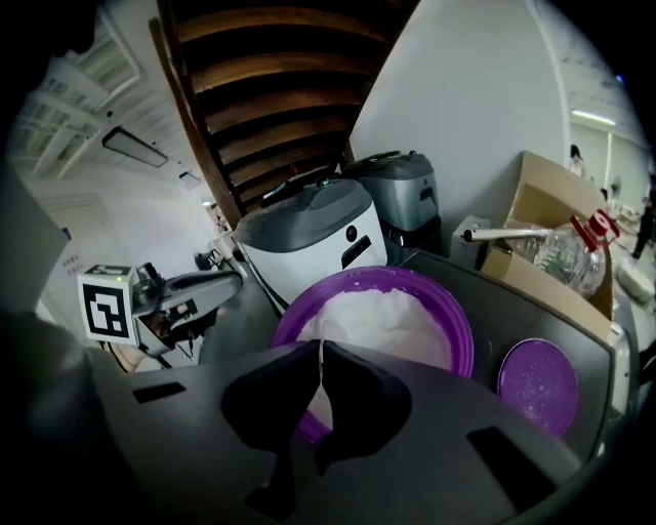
Question: What depth does the camera see the spot at pixel (391, 321) at?
Answer: About 14.6 centimeters.

Question: Measure the spot at pixel (356, 133) to the spot at pixel (282, 166), straight line.
Answer: Around 80.0 centimeters.

Question: Work out whether the spot at pixel (282, 166) or the spot at pixel (458, 229) is the more distant one.
Answer: The spot at pixel (282, 166) is the farther one.

Question: Which would the camera see as farther away: the spot at pixel (356, 133) or the spot at pixel (354, 257)?
Answer: The spot at pixel (356, 133) is the farther one.

Question: Of the spot at pixel (298, 126) and the spot at pixel (399, 330), is the latter farther from the camera? Return a boolean.
Answer: false

